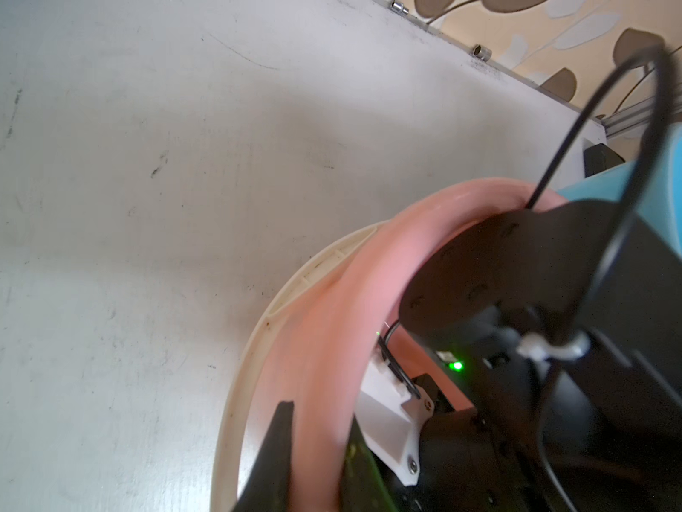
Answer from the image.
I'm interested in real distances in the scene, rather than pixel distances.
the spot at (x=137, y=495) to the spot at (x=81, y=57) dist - 12.1 inches
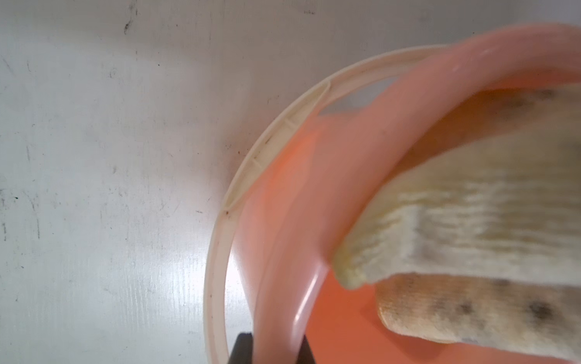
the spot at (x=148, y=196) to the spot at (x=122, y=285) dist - 3.3 inches
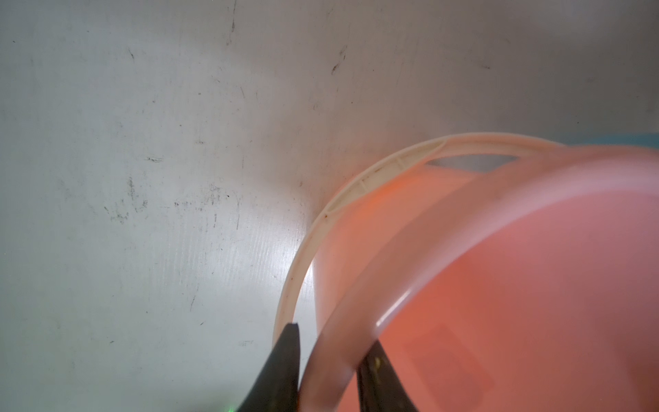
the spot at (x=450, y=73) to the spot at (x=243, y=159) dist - 8.8 inches
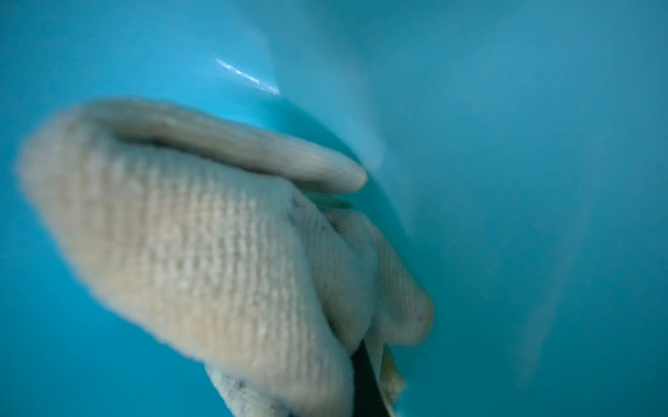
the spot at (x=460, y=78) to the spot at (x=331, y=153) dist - 1.4 inches
